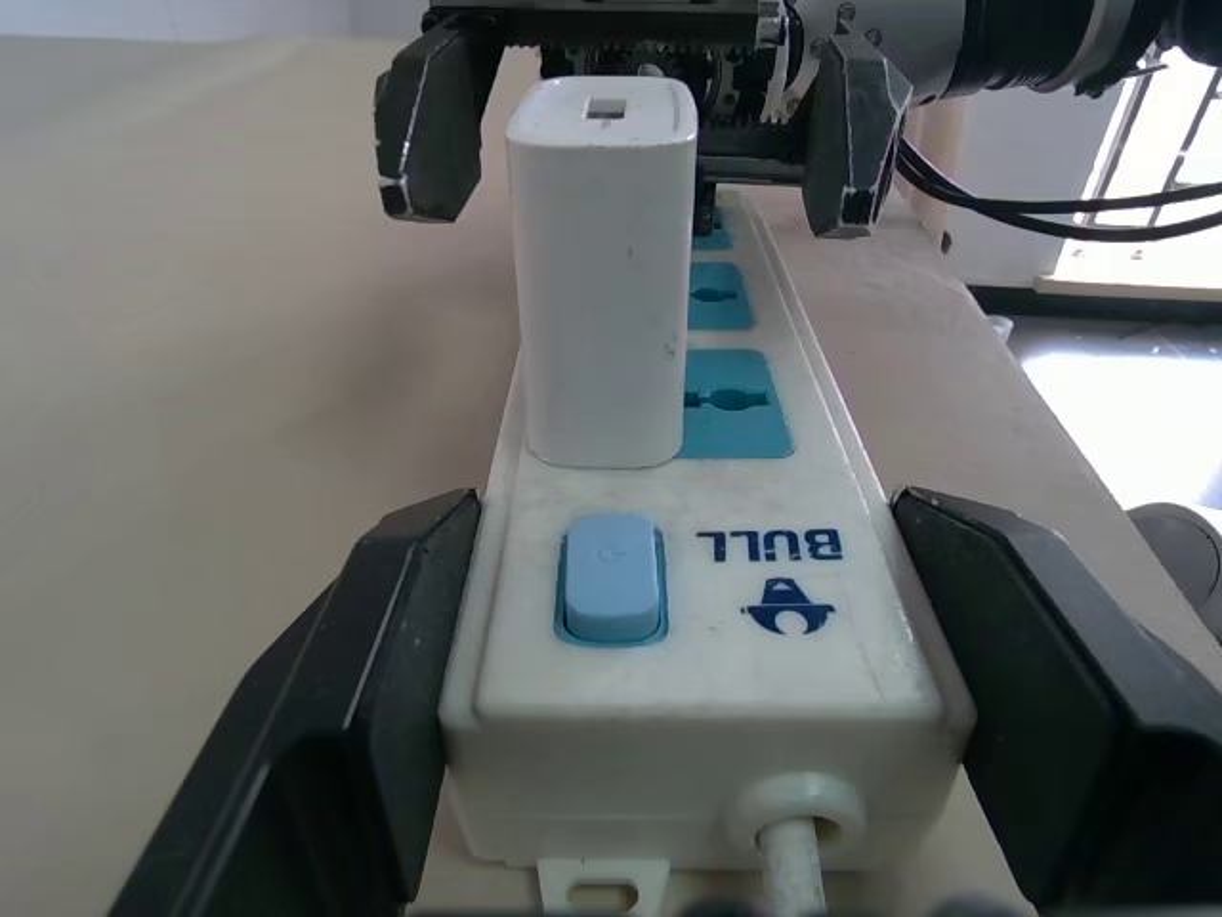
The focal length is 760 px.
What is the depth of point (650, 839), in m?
0.090
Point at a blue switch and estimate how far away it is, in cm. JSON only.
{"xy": [613, 568], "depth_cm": 8.8}
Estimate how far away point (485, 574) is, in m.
0.093
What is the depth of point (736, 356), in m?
0.140
